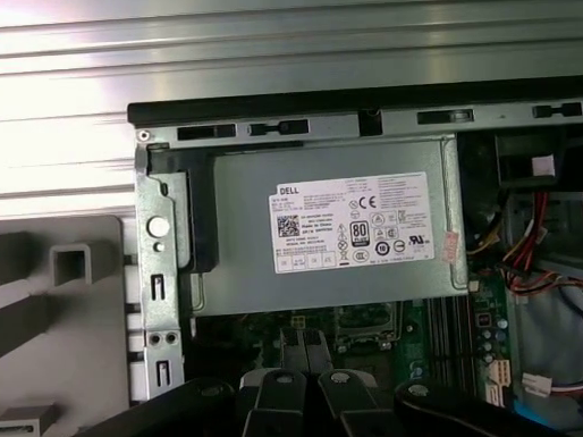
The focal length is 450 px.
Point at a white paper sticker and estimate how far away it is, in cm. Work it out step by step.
Position in the image: (362, 220)
Endpoints: (271, 229), (430, 215)
Span in the image = √((430 − 271)² + (229 − 215)²) = 160 px
Real span ≈ 7.7 cm
Distance = focal length × real span ÷ span in the image = 450 × 7.7 ÷ 160 = 21.7 cm
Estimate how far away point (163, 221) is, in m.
0.201
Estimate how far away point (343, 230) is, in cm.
21.6
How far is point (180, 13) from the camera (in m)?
0.380
